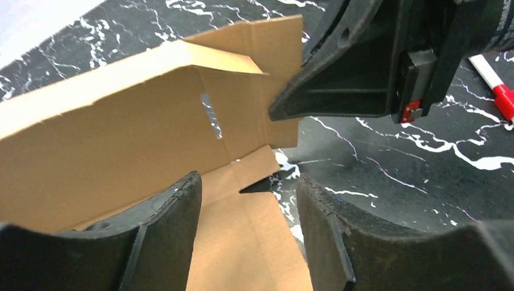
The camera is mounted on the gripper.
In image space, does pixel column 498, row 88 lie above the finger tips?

yes

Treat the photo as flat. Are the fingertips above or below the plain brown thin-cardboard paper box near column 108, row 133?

below

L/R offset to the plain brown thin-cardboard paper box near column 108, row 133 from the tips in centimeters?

left: 9.0 cm

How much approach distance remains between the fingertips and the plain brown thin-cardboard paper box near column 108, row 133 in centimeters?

3.2 cm

